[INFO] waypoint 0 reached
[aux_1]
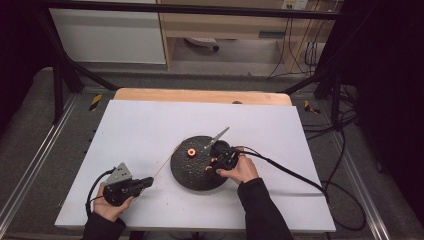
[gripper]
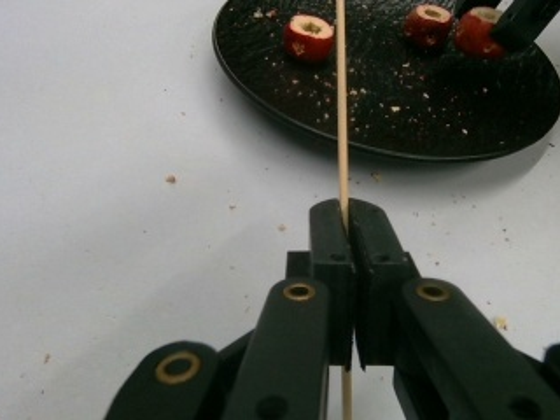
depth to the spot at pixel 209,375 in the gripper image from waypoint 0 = 0.057 meters
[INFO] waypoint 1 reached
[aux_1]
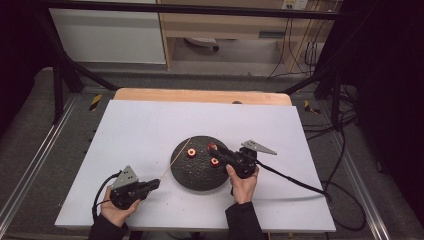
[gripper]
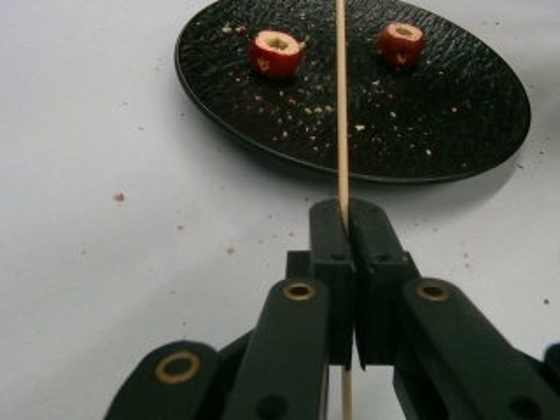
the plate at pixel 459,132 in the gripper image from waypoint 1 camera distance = 0.202 meters
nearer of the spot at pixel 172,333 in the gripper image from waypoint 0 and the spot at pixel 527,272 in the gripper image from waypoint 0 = the spot at pixel 172,333 in the gripper image from waypoint 0
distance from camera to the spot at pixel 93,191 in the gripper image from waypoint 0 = 0.172 meters
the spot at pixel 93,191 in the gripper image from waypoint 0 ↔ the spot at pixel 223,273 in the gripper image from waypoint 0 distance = 0.071 meters
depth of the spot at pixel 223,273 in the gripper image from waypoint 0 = 0.150 meters
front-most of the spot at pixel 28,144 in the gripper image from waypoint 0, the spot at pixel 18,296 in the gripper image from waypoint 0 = the spot at pixel 18,296 in the gripper image from waypoint 0
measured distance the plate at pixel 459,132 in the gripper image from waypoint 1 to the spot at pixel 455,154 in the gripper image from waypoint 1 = 0.028 meters
